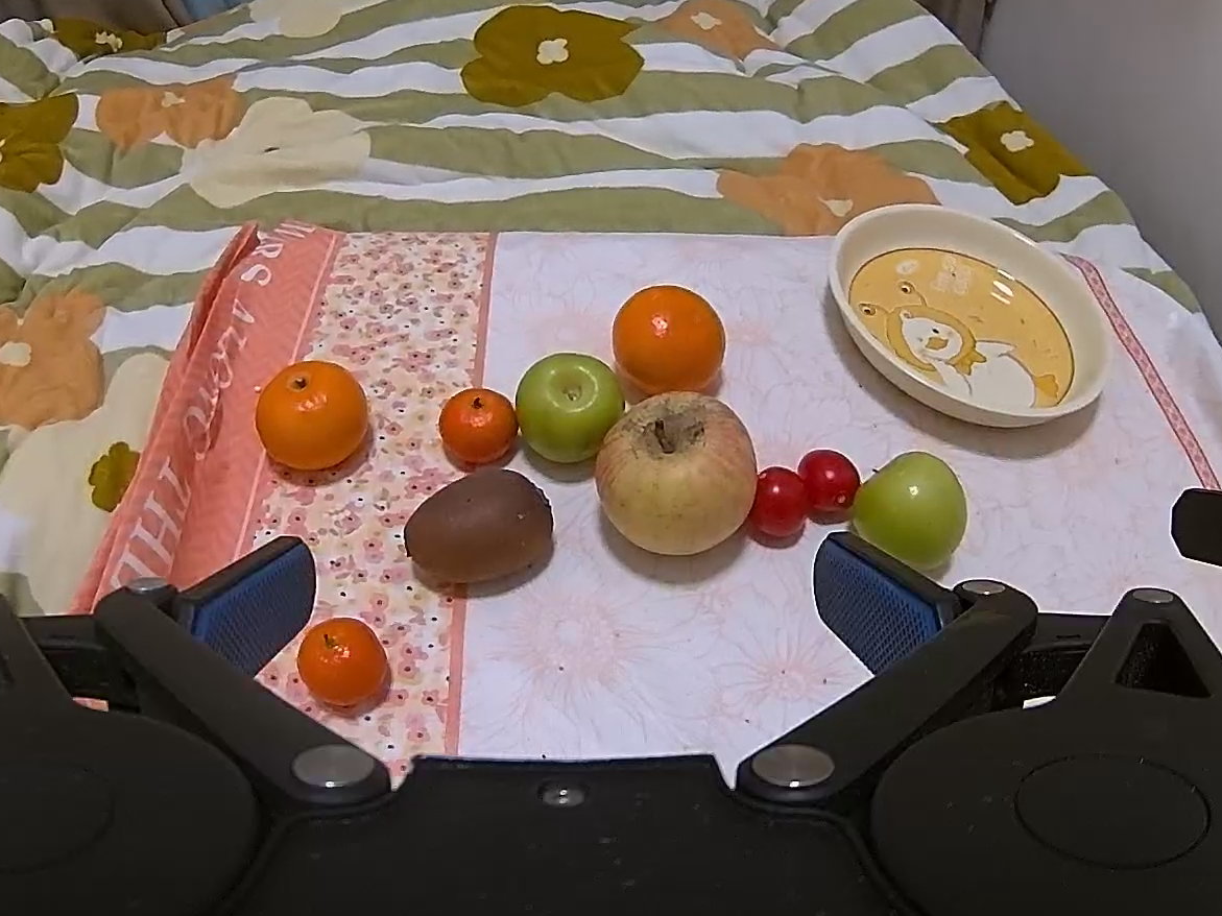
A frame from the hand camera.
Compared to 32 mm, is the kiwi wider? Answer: yes
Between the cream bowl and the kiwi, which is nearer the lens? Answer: the kiwi
